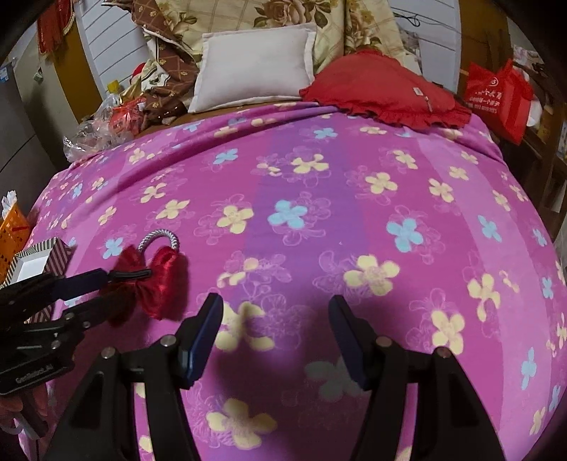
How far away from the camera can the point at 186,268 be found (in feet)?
0.602

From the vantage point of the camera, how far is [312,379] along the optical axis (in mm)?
117

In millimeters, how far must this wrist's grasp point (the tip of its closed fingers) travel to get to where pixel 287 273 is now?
41

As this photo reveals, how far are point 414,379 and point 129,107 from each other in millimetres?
1001

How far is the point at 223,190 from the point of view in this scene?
0.243m

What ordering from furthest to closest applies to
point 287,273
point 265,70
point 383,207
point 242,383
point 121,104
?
point 121,104 → point 265,70 → point 383,207 → point 287,273 → point 242,383

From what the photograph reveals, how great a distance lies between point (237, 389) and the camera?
0.118 meters

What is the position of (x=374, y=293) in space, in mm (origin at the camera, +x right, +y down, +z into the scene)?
(75, 38, 145)

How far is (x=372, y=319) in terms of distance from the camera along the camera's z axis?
13.4 cm

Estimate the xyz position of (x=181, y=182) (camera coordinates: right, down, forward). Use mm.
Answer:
(-127, -83, 272)

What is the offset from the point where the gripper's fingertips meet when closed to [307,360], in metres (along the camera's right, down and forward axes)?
(0.021, 0.040, -0.004)

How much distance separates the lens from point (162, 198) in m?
0.258

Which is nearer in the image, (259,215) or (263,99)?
(259,215)

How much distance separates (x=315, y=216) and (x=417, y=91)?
1.189ft

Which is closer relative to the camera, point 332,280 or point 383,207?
point 332,280

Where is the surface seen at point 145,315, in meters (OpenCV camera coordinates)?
(-0.113, 0.064, 0.160)

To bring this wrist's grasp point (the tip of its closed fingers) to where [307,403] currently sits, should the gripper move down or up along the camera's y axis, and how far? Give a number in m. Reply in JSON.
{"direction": "down", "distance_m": 0.064}

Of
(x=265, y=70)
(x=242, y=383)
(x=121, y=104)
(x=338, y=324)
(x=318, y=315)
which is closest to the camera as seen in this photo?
(x=338, y=324)

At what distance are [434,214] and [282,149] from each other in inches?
8.27

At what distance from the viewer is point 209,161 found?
11.53 inches

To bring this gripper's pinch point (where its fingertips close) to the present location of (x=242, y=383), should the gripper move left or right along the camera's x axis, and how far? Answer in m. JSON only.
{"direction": "left", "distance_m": 0.022}

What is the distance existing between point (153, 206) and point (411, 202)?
30.7cm

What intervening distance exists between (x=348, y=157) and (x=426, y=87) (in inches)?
11.93

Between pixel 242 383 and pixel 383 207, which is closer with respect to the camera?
pixel 242 383

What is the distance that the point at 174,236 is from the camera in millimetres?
205

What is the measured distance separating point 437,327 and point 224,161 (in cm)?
30.9

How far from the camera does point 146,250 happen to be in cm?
20.5
